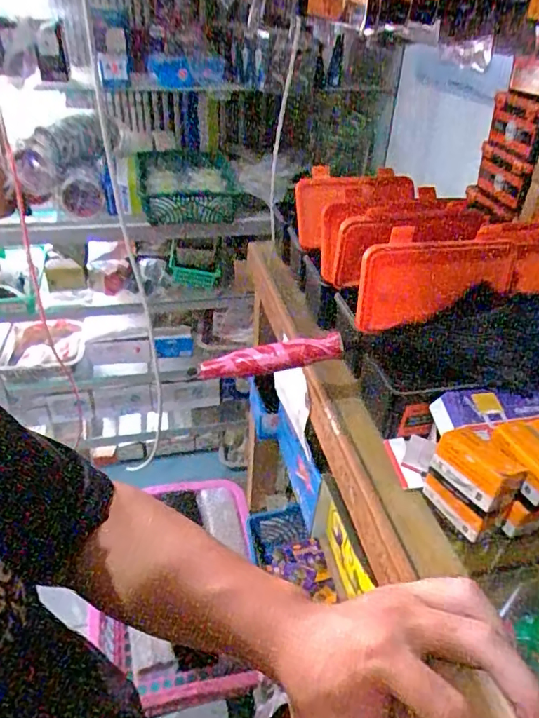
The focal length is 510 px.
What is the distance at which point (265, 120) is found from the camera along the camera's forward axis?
1143 mm

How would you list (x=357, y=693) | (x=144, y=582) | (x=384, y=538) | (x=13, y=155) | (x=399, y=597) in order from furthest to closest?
(x=13, y=155)
(x=384, y=538)
(x=144, y=582)
(x=399, y=597)
(x=357, y=693)

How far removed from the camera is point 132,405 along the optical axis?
153.1cm

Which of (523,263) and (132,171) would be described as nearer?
(523,263)

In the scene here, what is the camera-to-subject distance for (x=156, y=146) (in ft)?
4.673

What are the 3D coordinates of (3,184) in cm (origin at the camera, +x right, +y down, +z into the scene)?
(-59.4, -39.0, 113.3)

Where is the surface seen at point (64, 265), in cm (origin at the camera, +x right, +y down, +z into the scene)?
(-53.8, -24.6, 133.1)

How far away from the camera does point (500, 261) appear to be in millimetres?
457

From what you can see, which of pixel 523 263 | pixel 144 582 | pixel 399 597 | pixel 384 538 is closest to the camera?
pixel 399 597

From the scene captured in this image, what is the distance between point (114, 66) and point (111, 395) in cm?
87.7

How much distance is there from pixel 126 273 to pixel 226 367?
3.211 feet

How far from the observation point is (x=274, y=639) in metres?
0.280

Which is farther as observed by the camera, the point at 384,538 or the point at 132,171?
the point at 132,171

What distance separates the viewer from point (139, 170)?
1209 mm

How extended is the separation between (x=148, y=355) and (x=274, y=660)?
1.225 m

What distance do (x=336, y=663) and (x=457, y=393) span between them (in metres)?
0.227

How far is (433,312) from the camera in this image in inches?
17.42

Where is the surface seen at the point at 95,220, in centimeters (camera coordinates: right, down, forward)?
(-39.2, -31.3, 114.4)

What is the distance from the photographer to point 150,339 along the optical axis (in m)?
1.413

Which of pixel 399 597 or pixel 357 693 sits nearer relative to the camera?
pixel 357 693

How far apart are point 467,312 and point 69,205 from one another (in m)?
0.998

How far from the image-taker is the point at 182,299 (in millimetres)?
1365
